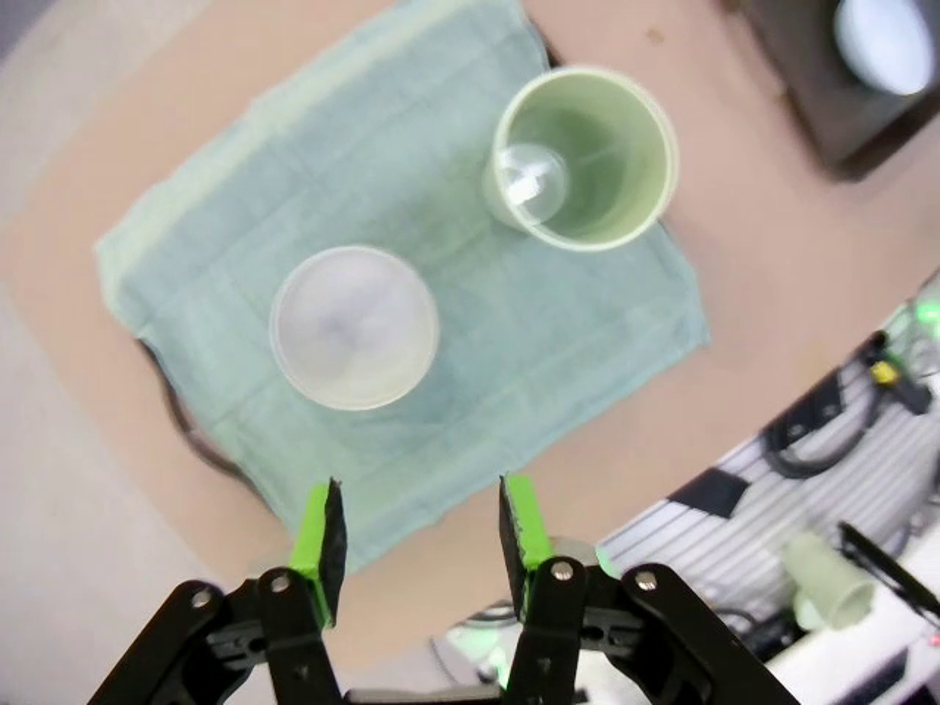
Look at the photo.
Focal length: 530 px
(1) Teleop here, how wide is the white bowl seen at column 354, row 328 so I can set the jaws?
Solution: 125 mm or so.
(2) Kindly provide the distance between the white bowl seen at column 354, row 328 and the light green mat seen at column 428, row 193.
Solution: 117 mm or so.
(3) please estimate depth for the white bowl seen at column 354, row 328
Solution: About 407 mm from the camera.
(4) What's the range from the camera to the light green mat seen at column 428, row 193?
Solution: Depth: 384 mm.
